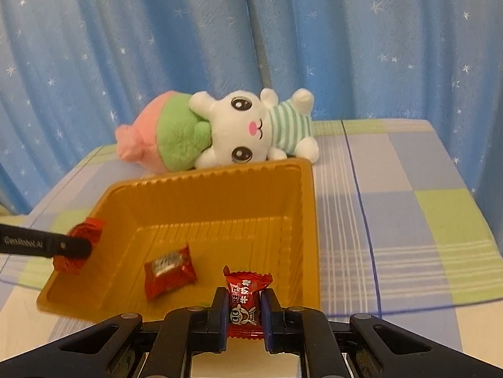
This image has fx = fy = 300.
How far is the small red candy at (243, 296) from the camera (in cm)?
14.1
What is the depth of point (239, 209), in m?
0.38
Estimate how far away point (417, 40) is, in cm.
42.1
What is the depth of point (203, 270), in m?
0.33
